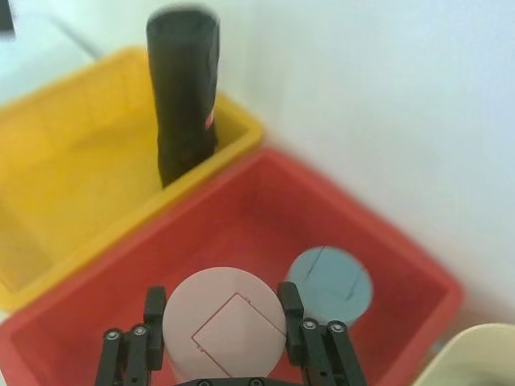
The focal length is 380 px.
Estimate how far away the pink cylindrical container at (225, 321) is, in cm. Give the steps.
Actual size ≈ 5.0 cm
Edges: (163, 326), (285, 319)
Apparent size = √((285 − 163)² + (326 − 319)²) = 122 px
Distance = focal length × actual size ÷ apparent size = 380 × 5.0 ÷ 122 = 15.6 cm
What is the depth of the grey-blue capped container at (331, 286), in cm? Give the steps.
Actual size ≈ 4.9 cm
Edges: (299, 255), (360, 316)
Apparent size = √((360 − 299)² + (316 − 255)²) = 86 px
Distance = focal length × actual size ÷ apparent size = 380 × 4.9 ÷ 86 = 21.7 cm
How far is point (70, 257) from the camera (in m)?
0.245
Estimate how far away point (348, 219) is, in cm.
27.6
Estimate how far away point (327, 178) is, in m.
0.302
